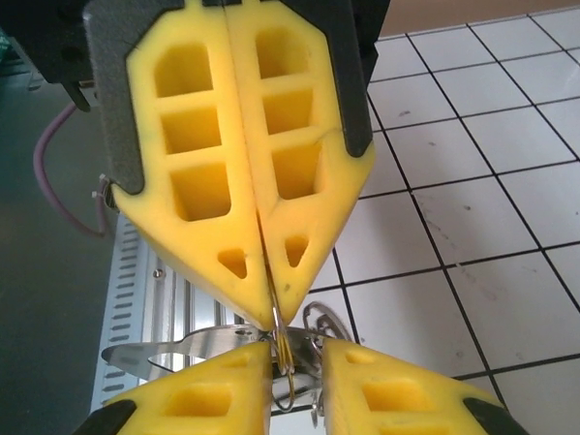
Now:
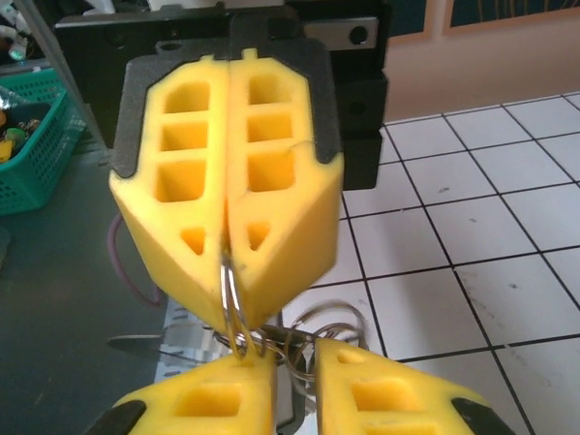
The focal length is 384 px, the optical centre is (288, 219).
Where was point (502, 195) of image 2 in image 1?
[462, 118]
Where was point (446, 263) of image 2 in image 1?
[404, 187]
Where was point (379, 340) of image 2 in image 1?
[336, 268]
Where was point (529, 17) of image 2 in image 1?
out of view
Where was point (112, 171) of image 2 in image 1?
moved
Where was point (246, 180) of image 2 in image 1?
moved
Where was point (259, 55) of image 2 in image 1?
moved
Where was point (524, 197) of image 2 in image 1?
[483, 120]
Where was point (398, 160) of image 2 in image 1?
hidden
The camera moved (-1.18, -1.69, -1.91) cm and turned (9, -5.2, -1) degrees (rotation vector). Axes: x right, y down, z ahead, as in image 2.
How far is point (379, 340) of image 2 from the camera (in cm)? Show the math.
In image 1: (336, 268)
Lens distortion: small
With the camera's turn undone = (336, 268) rotated by (-9, 5.2, 1) degrees = (373, 334)
Shift in x = 373 − 379 = -6 px, too small to triangulate
Estimated depth ≈ 38.5 cm
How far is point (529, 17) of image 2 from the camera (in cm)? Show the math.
In image 1: out of view, so can't triangulate
Estimated depth ≈ 61.9 cm
